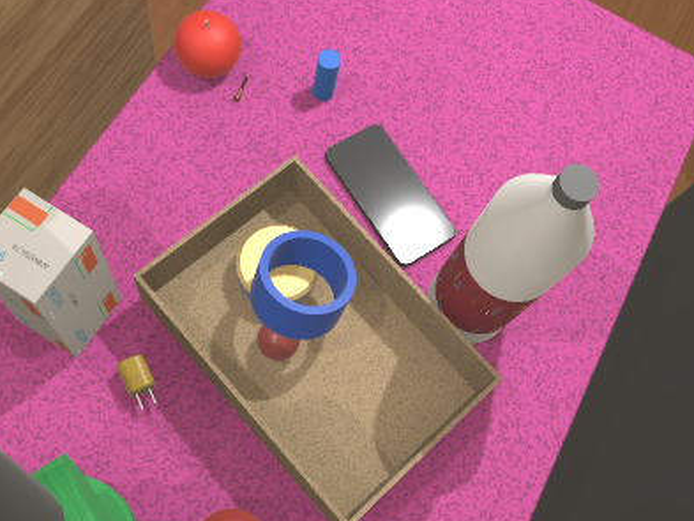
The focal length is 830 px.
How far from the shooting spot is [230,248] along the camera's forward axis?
87.3cm

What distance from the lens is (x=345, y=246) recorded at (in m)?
0.88

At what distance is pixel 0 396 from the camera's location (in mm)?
798

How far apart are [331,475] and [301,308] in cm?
17.7

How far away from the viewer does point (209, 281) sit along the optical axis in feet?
2.81

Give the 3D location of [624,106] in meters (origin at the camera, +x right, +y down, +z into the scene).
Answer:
(0.335, -0.186, 0.999)

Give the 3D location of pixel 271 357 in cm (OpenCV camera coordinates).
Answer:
(-7.4, 9.4, 81.4)

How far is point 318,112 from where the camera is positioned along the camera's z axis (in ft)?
3.09

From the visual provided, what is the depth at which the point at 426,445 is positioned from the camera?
2.491 ft

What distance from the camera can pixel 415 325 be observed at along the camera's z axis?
0.87 metres

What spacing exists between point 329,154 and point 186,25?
0.21 m

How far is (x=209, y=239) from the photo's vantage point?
83.8cm

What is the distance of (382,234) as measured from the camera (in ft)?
2.93

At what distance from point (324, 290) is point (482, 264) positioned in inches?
8.69

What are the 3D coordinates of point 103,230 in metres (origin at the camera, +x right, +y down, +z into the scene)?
(-0.253, -0.031, 0.864)

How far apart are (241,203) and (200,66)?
17.7 centimetres
